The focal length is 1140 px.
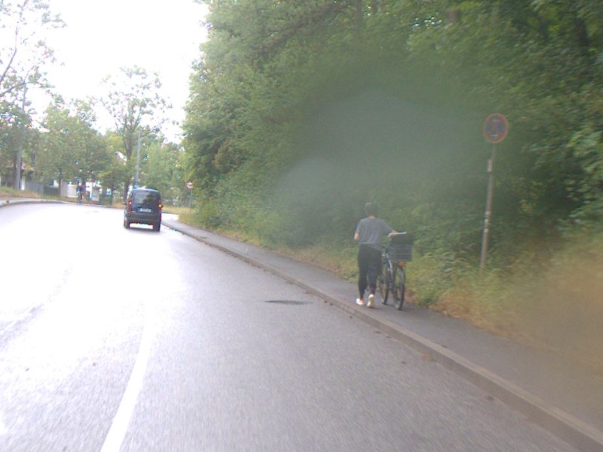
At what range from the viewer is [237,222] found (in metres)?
48.5

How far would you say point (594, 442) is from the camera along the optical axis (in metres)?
7.78

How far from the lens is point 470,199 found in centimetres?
1916

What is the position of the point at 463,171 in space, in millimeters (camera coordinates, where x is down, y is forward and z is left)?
(-860, 18902, -2668)

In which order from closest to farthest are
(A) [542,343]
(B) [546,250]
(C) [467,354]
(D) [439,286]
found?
(C) [467,354]
(A) [542,343]
(B) [546,250]
(D) [439,286]

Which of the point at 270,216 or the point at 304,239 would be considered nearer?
the point at 304,239

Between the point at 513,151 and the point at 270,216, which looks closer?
the point at 513,151

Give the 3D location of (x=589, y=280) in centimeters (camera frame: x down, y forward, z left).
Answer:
(55, 1229, -308)

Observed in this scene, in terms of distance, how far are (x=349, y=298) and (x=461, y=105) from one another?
12.7 ft

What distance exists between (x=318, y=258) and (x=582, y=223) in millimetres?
12796

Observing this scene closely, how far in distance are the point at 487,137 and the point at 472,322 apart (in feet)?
11.0

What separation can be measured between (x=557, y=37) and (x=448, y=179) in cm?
287

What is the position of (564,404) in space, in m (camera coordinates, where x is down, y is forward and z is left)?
(1.32, 8.93, -2.04)

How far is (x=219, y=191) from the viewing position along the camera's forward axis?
5676cm

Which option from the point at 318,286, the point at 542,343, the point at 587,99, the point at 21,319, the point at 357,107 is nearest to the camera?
the point at 542,343

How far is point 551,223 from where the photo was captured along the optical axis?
1807 cm

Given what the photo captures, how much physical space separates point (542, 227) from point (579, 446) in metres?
11.0

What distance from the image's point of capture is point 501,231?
19005 millimetres

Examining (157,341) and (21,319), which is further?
(21,319)

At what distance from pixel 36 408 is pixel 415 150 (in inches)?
403

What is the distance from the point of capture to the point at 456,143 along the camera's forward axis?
19.6m

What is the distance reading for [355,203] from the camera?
2772cm

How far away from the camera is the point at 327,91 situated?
96.7 ft
